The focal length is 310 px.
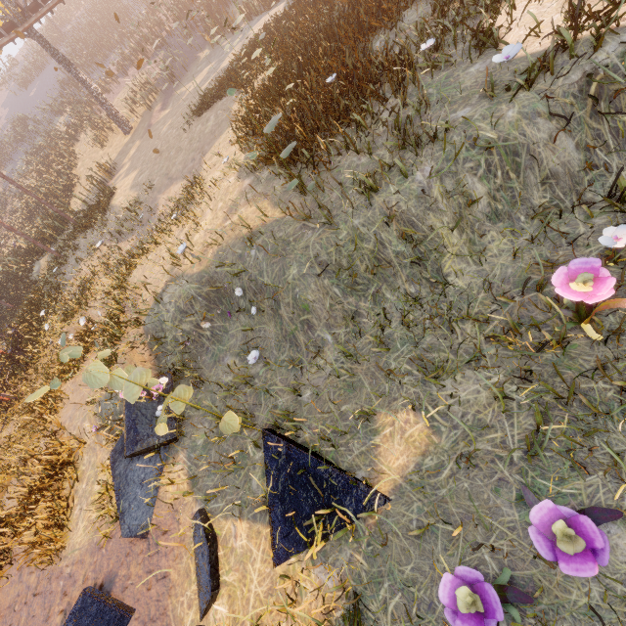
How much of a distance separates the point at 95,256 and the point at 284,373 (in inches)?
465

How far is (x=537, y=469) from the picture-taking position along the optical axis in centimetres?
255

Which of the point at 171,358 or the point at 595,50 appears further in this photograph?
the point at 171,358

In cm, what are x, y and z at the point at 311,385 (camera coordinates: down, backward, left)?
(99, -425, 2)

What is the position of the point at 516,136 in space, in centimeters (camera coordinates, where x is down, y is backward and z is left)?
(-182, -323, -210)

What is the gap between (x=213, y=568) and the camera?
11.9 ft

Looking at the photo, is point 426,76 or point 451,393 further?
point 426,76

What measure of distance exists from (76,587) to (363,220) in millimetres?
6869

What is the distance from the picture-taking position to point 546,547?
6.04 feet

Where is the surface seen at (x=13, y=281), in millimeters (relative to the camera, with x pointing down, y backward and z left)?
(-1871, -18422, 17645)

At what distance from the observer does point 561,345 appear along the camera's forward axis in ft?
9.04

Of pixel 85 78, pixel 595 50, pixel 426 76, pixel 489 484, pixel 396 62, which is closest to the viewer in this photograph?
pixel 489 484

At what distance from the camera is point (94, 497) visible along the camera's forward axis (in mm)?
5285

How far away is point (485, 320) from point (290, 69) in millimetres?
7436

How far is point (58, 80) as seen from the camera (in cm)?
3588

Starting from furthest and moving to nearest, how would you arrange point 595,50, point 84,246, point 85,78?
1. point 85,78
2. point 84,246
3. point 595,50

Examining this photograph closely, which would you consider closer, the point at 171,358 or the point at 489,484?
the point at 489,484

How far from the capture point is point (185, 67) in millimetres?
21031

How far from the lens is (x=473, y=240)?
3.69 metres

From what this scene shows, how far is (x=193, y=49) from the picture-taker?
2138cm

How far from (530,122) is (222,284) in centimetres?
461

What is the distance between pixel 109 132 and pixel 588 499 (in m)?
32.6

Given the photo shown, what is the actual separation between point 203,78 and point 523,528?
22175 millimetres
